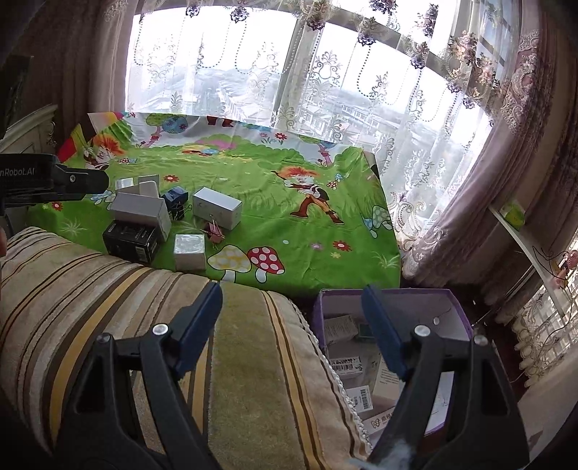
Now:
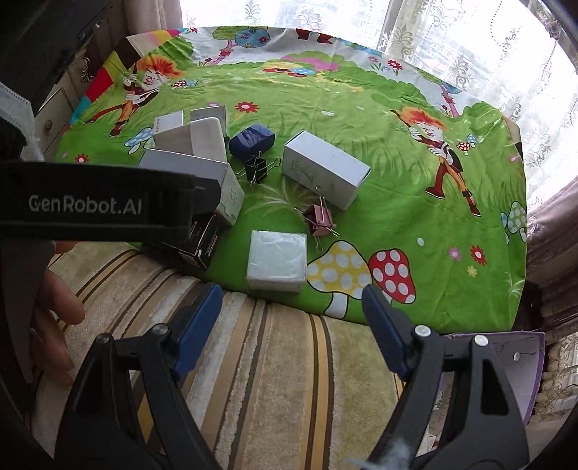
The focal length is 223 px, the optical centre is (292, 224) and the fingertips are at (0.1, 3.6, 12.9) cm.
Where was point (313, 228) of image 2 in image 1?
[209, 235]
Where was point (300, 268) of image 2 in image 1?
[200, 248]
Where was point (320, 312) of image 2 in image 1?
[218, 279]
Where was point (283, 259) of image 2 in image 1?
[191, 245]
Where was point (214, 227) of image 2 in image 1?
[154, 236]
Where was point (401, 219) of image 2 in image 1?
[270, 231]
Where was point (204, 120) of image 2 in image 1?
[147, 182]
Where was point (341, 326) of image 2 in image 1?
[230, 284]
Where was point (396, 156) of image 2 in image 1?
[269, 198]
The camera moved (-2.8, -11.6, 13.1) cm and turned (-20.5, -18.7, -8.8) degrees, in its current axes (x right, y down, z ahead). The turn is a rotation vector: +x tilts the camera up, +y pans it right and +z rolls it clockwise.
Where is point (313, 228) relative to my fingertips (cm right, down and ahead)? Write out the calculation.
Match in image 1: (209, 235)
Lens distortion: small
With the camera's turn undone = (209, 235) rotated by (20.5, 18.7, 8.8) degrees = (289, 147)
Parallax in y = 147 - 228 = -81 px
Pixels from centre = 147 - 224 = -77 px
Depth = (focal length · move down - pixels from centre · move ahead) / parallax = (223 · (-11.6) - (-77) · 13.1) / (-81) = (-2586.8 - (-1008.7)) / (-81) = -1578.1 / (-81) = 19.5 cm
Right of the camera = (x - centre x) · depth / focal length = (313 - 292) · 19.5 / 223 = 1.8 cm
Down from the camera = (y - centre y) · depth / focal length = (228 - 224) · 19.5 / 223 = 0.3 cm
Offset = (right, down, depth) - fingertips = (1.8, 0.3, 19.5) - (0.1, 3.6, 12.9) = (1.7, -3.3, 6.6) cm
Between the fingers? no
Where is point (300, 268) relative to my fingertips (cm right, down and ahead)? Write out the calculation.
Match in image 1: (200, 248)
Lens distortion: small
With the camera's turn undone = (200, 248) rotated by (20.5, 18.7, 8.8) degrees = (280, 159)
Parallax in y = 159 - 268 = -109 px
Pixels from centre = 159 - 224 = -65 px
Depth = (focal length · move down - pixels from centre · move ahead) / parallax = (223 · (-11.6) - (-65) · 13.1) / (-109) = (-2586.8 - (-851.5)) / (-109) = -1735.3 / (-109) = 15.9 cm
Right of the camera = (x - centre x) · depth / focal length = (300 - 292) · 15.9 / 223 = 0.6 cm
Down from the camera = (y - centre y) · depth / focal length = (268 - 224) · 15.9 / 223 = 3.1 cm
Offset = (right, down, depth) - fingertips = (0.6, 3.1, 15.9) - (0.1, 3.6, 12.9) = (0.5, -0.5, 3.0) cm
Between the fingers? no
